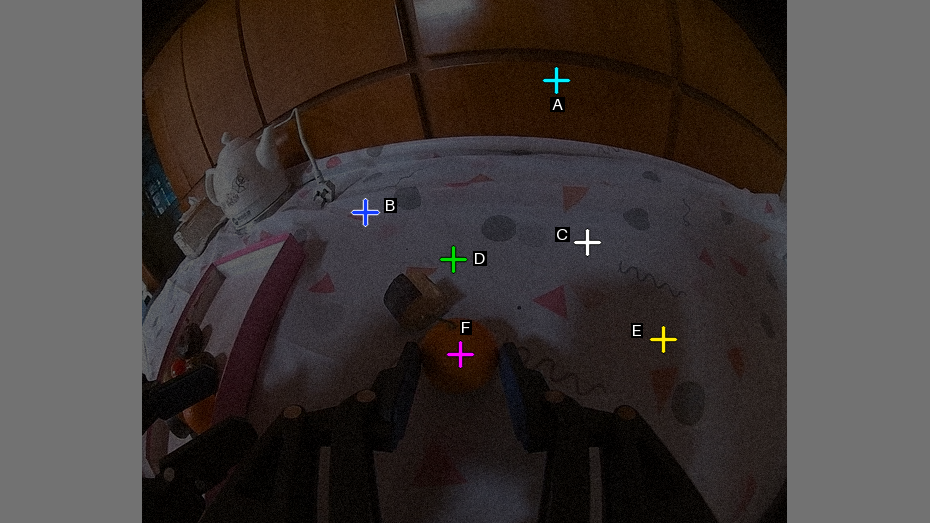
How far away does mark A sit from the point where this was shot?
Mark A sits about 263 millimetres away.
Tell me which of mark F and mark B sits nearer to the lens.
Should be mark F.
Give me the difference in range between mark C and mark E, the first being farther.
73 millimetres farther.
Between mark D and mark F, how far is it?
104 millimetres or so.
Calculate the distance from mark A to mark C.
The distance is about 245 millimetres.
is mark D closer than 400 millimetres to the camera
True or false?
True.
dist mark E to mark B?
Just about 301 millimetres.
